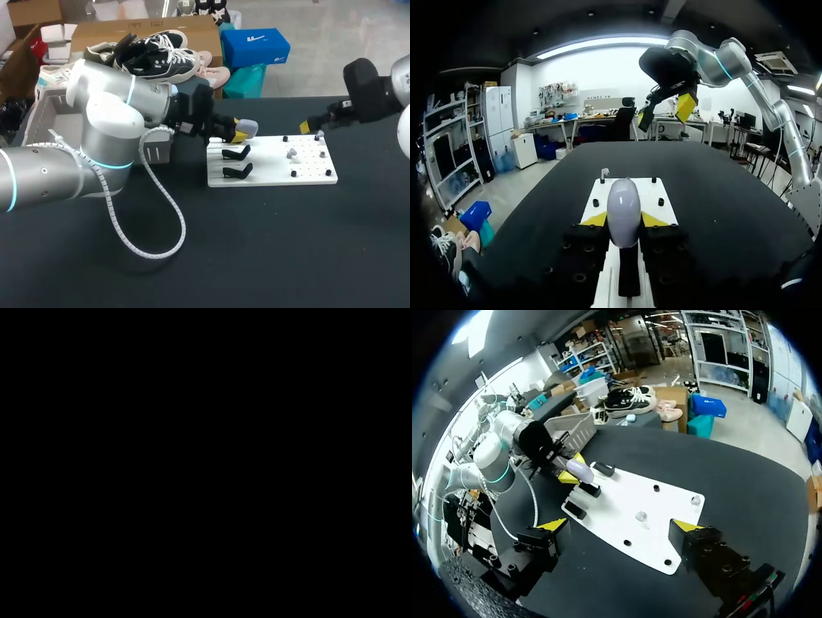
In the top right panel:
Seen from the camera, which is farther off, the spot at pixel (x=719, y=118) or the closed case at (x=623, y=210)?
spot at pixel (x=719, y=118)
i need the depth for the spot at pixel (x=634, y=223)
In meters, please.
0.085
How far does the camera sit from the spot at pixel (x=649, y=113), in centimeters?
25.8
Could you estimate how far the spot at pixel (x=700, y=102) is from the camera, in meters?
2.579
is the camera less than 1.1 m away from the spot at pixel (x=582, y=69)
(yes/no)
No.
